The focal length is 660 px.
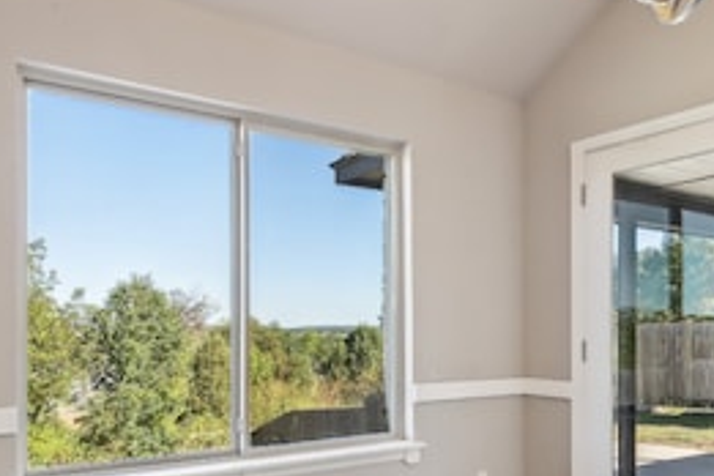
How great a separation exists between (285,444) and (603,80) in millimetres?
2445

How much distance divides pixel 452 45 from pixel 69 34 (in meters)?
1.88

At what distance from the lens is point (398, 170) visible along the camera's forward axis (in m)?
3.57

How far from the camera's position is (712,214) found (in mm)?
3197

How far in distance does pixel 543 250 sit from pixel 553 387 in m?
0.76

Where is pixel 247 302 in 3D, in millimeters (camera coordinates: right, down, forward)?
(-513, 307, 2950)

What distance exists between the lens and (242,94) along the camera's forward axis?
2.94 m

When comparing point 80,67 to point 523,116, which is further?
point 523,116

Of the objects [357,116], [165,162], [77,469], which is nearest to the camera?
[77,469]

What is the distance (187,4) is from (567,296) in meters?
2.40

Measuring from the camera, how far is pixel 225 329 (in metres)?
2.88

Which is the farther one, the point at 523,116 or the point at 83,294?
the point at 523,116

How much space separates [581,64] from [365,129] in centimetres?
127

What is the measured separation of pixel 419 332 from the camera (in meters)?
3.45

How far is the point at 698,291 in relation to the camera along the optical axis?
321 cm

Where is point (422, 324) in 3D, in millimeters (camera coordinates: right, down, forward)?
(315, 471, 3465)

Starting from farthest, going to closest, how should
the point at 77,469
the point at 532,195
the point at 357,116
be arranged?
the point at 532,195
the point at 357,116
the point at 77,469

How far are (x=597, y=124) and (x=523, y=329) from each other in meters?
1.16

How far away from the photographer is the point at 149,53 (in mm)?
2681

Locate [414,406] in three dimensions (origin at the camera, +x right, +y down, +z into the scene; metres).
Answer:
(0.27, 0.89, 3.38)

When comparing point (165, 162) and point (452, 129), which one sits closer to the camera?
point (165, 162)

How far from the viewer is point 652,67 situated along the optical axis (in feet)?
11.4

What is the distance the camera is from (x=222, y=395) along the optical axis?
9.30 feet
